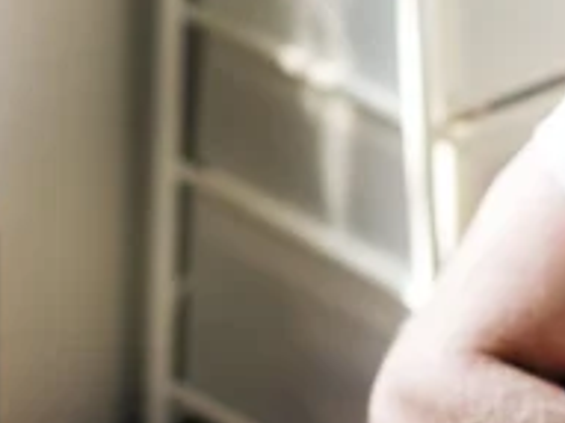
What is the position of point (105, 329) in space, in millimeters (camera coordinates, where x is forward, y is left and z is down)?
(2502, 197, 132)

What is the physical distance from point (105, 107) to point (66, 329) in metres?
0.26

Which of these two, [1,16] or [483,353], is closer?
[483,353]

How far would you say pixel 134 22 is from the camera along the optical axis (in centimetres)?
236

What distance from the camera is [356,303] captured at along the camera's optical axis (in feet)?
7.54

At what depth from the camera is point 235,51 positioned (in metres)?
2.31

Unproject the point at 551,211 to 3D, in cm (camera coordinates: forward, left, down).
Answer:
(156, -19, 0)

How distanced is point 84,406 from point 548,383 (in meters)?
1.07

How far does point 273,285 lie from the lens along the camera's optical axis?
7.88 ft

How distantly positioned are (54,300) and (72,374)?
110 mm

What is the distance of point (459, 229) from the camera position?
6.88ft

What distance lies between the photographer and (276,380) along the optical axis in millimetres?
2477

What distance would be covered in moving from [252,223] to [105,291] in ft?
0.67

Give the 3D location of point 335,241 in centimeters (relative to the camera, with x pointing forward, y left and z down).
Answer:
(226, -5, 3)

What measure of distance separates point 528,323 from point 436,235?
57cm

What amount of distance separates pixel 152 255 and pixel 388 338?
12.1 inches

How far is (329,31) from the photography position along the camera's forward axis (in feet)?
7.11

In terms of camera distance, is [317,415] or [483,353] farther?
[317,415]

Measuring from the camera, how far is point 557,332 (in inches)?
61.1

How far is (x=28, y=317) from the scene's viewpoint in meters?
2.40

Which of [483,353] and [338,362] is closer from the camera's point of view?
[483,353]
